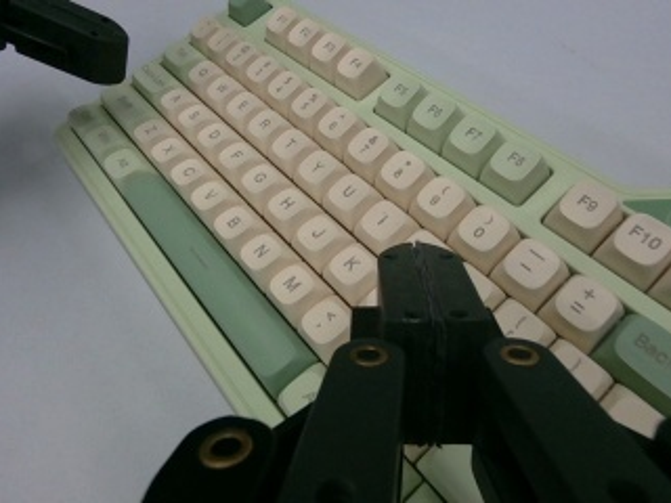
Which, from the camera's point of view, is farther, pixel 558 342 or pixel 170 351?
pixel 170 351

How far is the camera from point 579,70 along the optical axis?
8.60 inches

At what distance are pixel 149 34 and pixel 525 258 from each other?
0.995ft

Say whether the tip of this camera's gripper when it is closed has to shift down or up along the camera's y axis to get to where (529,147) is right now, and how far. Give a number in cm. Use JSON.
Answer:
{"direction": "up", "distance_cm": 4.2}

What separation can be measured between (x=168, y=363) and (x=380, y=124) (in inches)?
5.01

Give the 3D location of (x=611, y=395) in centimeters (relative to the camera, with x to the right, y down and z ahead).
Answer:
(7.3, 3.8, 11.5)

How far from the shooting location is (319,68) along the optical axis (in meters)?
0.21

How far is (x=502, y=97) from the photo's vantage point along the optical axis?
0.721 ft

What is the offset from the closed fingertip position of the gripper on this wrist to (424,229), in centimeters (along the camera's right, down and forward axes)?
(1.3, -1.4, 4.6)

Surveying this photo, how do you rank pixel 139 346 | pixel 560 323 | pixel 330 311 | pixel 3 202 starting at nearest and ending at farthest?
pixel 560 323 → pixel 330 311 → pixel 139 346 → pixel 3 202

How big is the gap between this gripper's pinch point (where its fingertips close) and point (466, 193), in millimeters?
55

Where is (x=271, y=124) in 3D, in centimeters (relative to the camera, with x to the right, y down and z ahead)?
(-2.7, -5.4, 19.8)

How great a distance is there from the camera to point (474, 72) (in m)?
0.23

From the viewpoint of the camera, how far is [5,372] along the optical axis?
199 millimetres

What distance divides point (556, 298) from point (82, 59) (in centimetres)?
20.3

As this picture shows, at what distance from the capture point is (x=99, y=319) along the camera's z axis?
0.664ft

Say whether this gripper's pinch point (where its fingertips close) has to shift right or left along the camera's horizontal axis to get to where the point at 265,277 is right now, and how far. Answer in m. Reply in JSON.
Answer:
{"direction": "left", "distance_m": 0.042}

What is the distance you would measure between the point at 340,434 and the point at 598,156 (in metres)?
0.19

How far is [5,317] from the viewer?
21.4cm

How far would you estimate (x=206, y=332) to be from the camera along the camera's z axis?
0.16 metres

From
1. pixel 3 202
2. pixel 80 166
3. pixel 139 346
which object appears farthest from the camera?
pixel 3 202

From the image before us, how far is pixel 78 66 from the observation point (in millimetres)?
196

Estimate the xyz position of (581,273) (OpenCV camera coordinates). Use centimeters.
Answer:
(7.5, 0.7, 13.3)

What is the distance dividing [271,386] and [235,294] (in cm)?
3.6

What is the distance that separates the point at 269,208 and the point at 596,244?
11.3 centimetres

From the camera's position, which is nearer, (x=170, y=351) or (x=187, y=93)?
(x=170, y=351)
